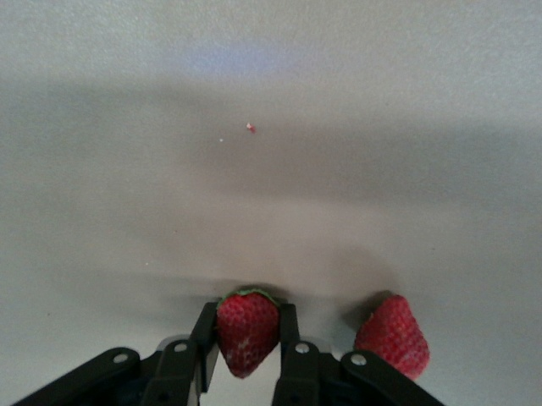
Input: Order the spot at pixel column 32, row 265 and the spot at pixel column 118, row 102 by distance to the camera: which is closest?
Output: The spot at pixel column 118, row 102.
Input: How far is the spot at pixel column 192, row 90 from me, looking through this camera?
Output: ~0.124 meters.
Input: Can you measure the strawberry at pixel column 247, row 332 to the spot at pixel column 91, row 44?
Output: ~0.127 meters.
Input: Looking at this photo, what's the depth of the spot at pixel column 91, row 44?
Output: ~0.119 meters.
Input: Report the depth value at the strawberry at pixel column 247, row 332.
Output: ~0.136 meters.
